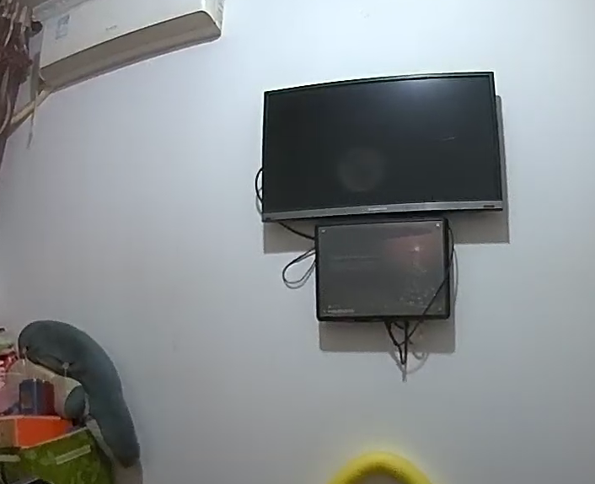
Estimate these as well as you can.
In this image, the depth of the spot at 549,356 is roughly 4.5 feet.
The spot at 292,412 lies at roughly 5.2 feet from the camera.
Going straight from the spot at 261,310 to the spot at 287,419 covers 1.2 feet.
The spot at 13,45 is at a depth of 6.7 feet.
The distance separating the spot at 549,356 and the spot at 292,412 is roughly 2.7 feet.
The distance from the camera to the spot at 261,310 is 5.4 feet.
